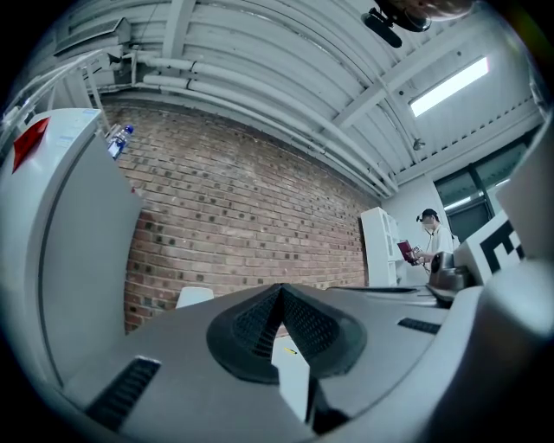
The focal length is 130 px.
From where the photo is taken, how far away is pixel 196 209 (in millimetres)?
701

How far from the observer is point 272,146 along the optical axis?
1172 mm

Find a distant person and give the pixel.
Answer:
[434, 239]

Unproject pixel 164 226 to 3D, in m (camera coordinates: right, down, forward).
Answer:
(-0.627, 0.042, 0.584)

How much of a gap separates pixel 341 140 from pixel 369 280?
154.8 centimetres

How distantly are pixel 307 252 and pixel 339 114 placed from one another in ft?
5.08

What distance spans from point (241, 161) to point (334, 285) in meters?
1.30

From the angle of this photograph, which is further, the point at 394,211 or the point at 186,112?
the point at 394,211

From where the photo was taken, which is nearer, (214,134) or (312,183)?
(214,134)

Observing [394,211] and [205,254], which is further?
[394,211]

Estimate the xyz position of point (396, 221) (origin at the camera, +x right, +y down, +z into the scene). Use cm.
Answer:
(177.2, 3.9, 159.5)

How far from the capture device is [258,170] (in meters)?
1.00

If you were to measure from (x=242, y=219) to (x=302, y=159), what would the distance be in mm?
953

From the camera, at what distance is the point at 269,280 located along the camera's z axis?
784 millimetres

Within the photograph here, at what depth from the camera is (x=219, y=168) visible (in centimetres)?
84.7

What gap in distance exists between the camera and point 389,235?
4.177ft

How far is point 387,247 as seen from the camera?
3.729ft

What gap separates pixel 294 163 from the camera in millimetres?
1244
